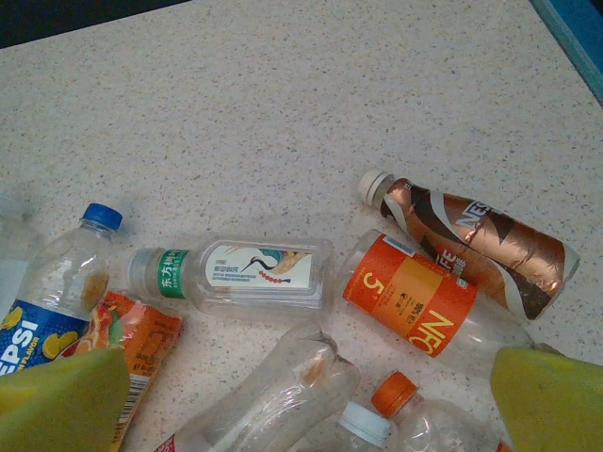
Prompt: To reach the orange-label bottle at pixel (417, 298) starting at the bronze-wrapped bottle at pixel (520, 266), which would be the wrong way to move in the image, right or left?
Response: right

Prompt: Reading the photo left to right like a line of English text, do you come to the bronze-wrapped bottle at pixel (520, 266) before or after the photo's centre?
Response: after

Prompt: To slide the orange-label bottle at pixel (417, 298) toward the centre of the photo, which side of it should I push, right or left?
Response: right

